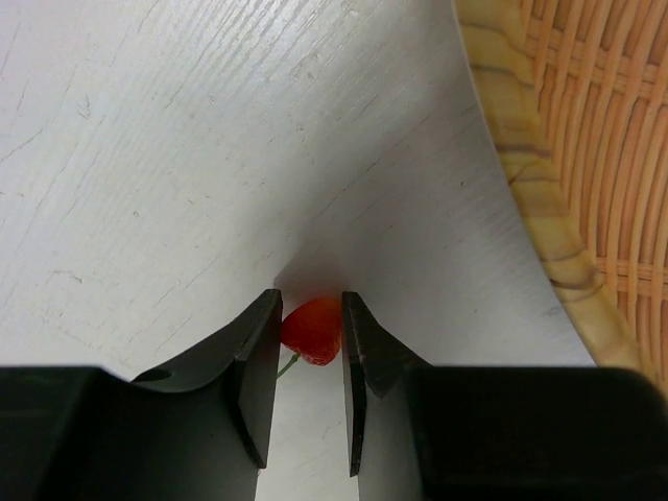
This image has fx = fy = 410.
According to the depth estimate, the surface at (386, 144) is 12 centimetres from the camera.
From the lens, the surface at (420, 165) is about 12 centimetres away.
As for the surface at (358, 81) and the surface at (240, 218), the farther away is the surface at (240, 218).
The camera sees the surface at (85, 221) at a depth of 14 centimetres.
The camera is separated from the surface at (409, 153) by 12 centimetres.
